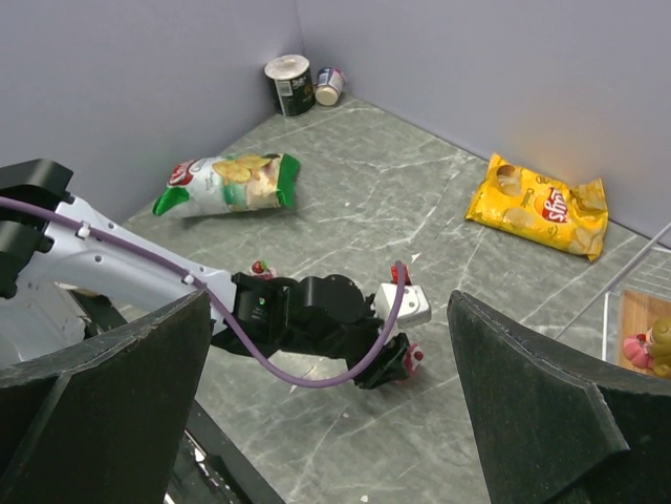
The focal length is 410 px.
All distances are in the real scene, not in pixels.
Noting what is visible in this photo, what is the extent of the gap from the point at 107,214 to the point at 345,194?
48.6 cm

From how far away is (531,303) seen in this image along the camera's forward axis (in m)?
0.671

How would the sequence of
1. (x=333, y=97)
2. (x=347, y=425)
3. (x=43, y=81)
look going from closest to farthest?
(x=347, y=425) < (x=43, y=81) < (x=333, y=97)

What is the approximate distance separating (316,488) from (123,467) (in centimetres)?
52.6

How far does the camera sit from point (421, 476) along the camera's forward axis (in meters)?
0.542

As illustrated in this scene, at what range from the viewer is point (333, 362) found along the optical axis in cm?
63.8

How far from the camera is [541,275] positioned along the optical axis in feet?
2.288

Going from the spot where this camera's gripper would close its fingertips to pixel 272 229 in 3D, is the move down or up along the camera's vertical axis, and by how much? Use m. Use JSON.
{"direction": "up", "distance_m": 0.057}

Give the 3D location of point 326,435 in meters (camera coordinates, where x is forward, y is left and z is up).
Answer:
(0.580, 0.023, -0.262)

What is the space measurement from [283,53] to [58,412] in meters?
1.025

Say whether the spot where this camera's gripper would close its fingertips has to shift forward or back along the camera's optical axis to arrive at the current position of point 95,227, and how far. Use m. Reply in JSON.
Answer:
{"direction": "forward", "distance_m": 0.189}

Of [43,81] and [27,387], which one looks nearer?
[27,387]

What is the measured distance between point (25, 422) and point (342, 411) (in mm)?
574

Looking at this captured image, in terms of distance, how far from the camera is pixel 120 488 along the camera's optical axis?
9.0cm

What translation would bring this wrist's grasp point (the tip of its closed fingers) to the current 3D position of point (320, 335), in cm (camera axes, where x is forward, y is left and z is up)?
(30.2, 2.0, -7.5)

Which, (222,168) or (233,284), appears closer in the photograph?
(233,284)

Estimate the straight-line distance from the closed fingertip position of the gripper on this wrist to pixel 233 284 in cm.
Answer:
29.9

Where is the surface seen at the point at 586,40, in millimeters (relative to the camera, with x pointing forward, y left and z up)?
(598, -358, 307)

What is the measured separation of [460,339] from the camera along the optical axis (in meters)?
0.134

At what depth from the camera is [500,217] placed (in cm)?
74.1

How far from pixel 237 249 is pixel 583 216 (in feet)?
2.074

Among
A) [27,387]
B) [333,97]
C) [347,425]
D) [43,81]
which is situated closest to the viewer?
[27,387]

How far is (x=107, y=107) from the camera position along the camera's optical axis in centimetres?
72.8

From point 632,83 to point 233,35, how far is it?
2.371 ft

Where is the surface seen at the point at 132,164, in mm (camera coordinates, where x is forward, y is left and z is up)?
(819, 421, 170)

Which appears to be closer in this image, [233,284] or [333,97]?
[233,284]

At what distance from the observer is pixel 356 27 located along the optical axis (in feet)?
2.842
